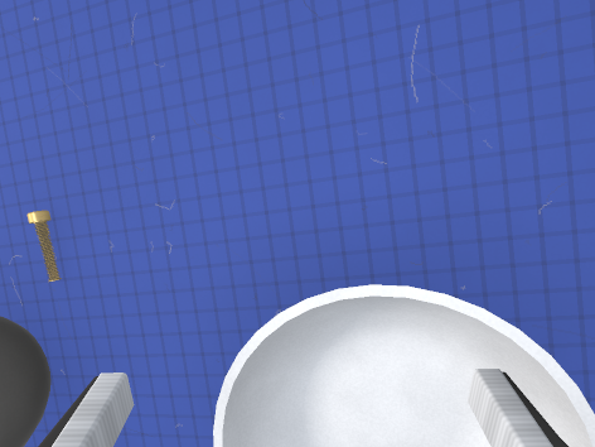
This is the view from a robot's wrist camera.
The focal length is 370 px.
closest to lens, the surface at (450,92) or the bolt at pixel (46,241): surface at (450,92)
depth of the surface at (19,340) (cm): 15
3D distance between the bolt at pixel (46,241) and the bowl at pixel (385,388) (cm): 15
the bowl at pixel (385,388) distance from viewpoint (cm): 13
